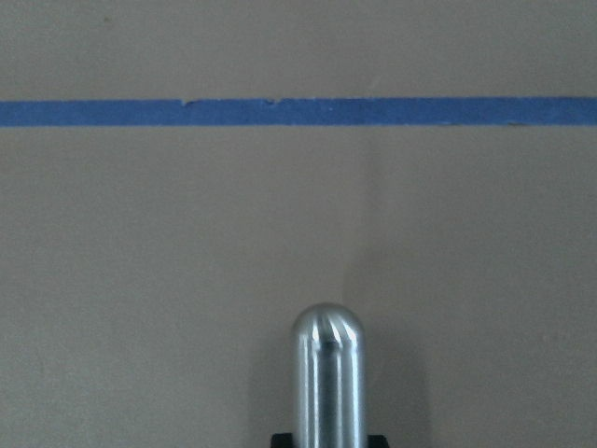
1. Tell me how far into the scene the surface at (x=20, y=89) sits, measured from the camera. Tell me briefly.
I'd say 16.5 centimeters.
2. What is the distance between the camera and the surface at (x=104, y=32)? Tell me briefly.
That's 16.0 centimeters.
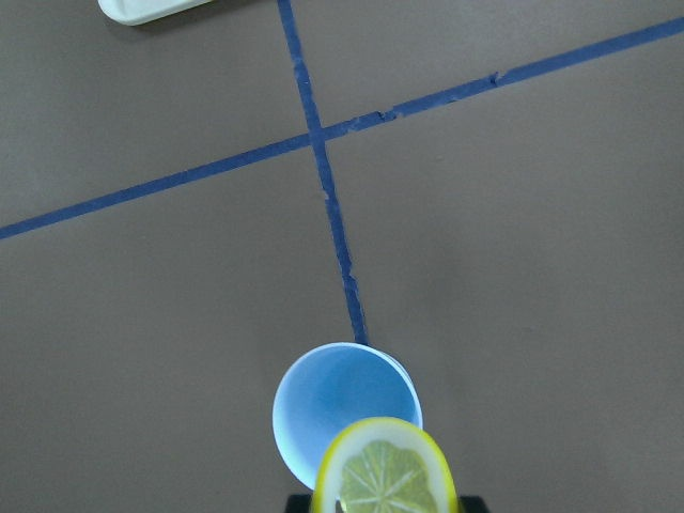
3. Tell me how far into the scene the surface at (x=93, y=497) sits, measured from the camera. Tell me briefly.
I'd say 36.5 centimeters.
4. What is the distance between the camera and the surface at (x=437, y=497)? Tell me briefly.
That's 14.9 centimeters.
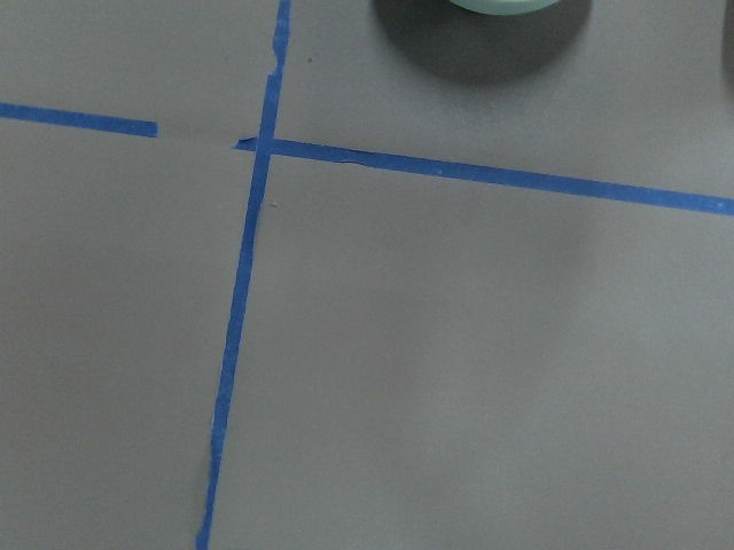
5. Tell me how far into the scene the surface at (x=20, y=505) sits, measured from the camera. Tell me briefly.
I'd say 35.1 centimeters.
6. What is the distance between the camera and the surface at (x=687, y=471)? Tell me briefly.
That's 32.0 centimeters.
